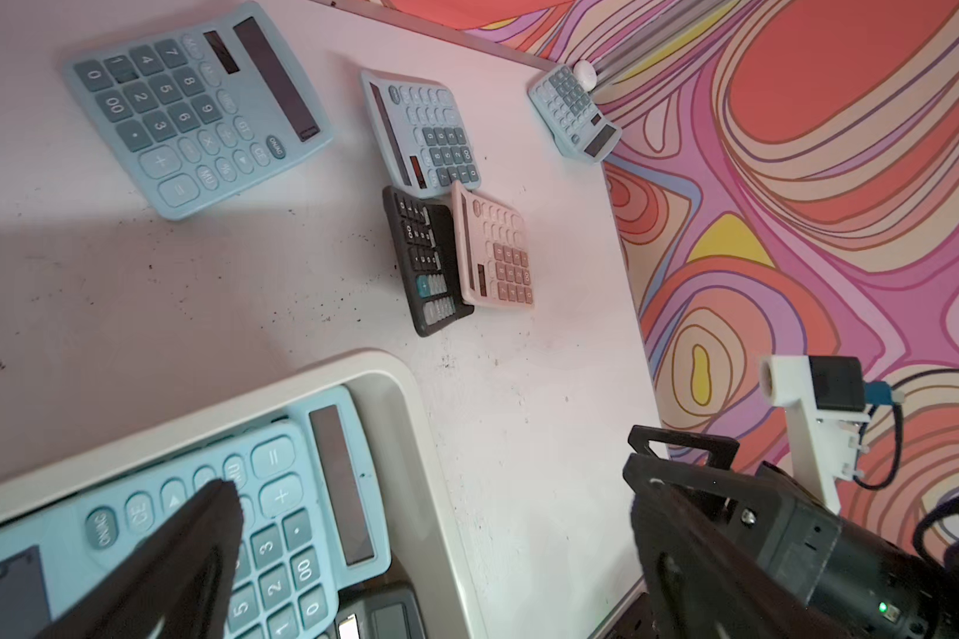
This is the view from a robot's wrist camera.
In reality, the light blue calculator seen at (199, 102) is 15 centimetres wide.
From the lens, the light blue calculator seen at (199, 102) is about 30 centimetres away.
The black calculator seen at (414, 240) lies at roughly 33 centimetres from the camera.
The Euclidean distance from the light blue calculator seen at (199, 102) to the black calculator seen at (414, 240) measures 19 centimetres.
